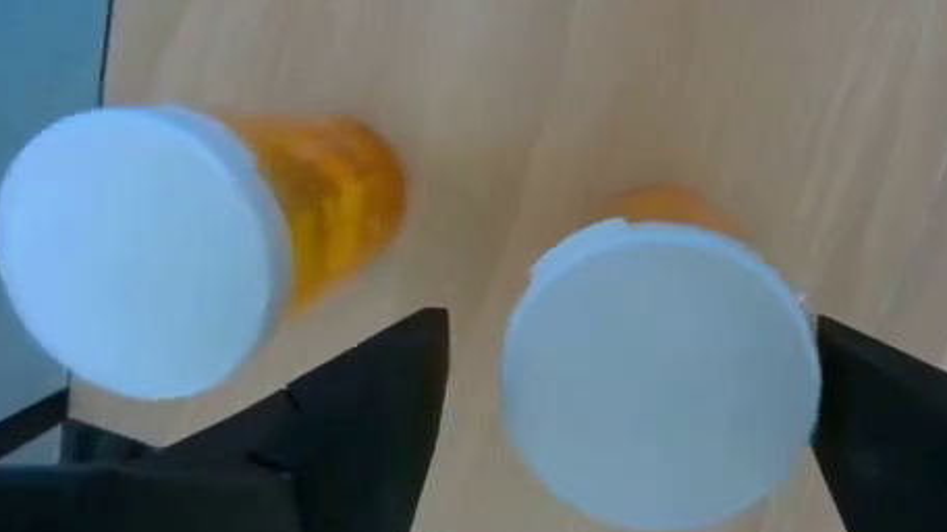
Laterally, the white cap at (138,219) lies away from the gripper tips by 0.071 meters to the left.
